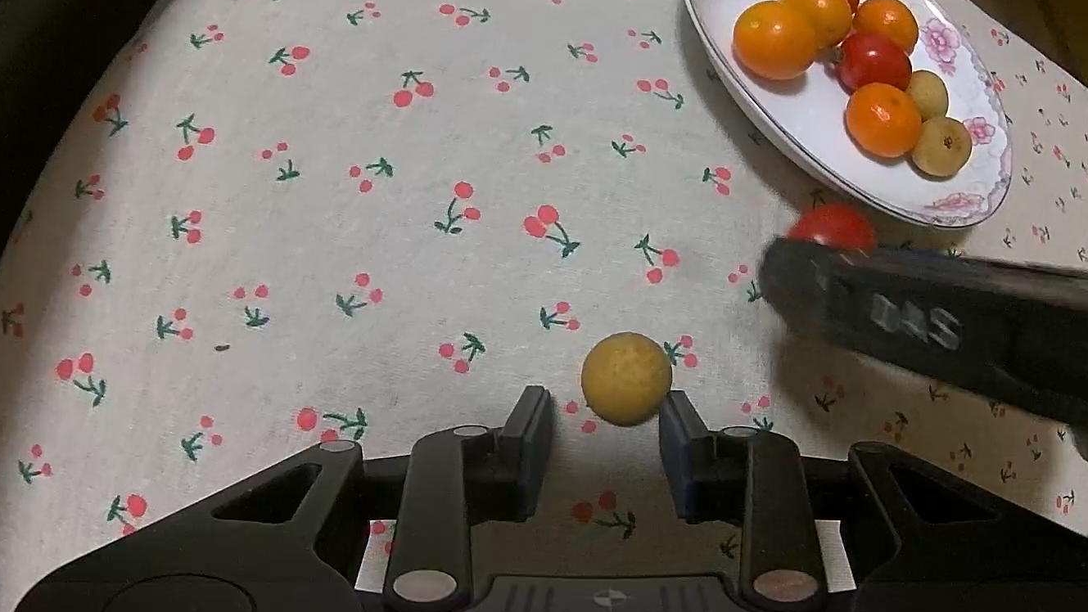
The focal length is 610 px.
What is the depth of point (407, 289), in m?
0.173
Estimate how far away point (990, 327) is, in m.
0.087
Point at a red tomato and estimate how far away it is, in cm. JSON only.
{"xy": [872, 57], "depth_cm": 24.6}
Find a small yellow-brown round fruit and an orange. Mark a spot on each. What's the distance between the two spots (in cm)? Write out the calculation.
Small yellow-brown round fruit: at (626, 375), depth ≈ 16.8 cm
Orange: at (881, 116), depth ≈ 23.5 cm
Gap in the image plane ≈ 14.4 cm
Depth gap = 23.5 − 16.8 = 6.7 cm
Total distance = √(gap in the image plane² + depth gap²) = √(14.4² + 6.7²) = 15.9 cm
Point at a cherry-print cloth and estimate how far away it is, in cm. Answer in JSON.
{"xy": [422, 138], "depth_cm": 19.2}
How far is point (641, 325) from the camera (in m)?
0.194
